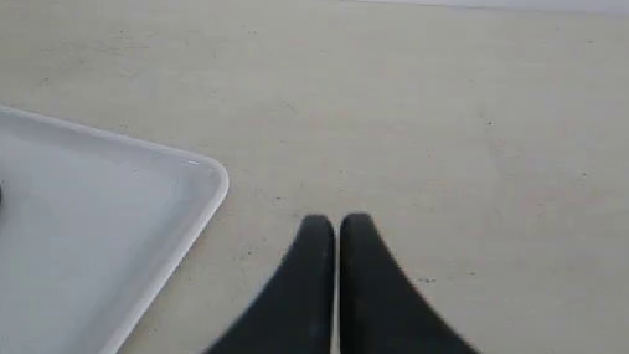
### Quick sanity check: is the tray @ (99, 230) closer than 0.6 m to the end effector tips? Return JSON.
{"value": true}

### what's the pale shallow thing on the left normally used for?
It's a tray, normally used for holding or carrying items.

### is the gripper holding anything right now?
No, there's nothing between the fingers.

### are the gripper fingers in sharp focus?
They look soft and blurry, especially along their outer edges.

